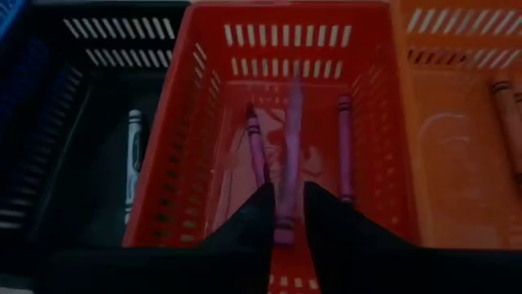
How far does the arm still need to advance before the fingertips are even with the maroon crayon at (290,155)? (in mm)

approx. 56 millimeters

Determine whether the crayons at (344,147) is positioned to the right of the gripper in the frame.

yes

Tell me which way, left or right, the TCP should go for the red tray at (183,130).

left

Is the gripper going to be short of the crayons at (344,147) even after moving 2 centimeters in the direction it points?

yes

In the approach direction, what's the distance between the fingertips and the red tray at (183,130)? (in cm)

approx. 3.7 centimeters

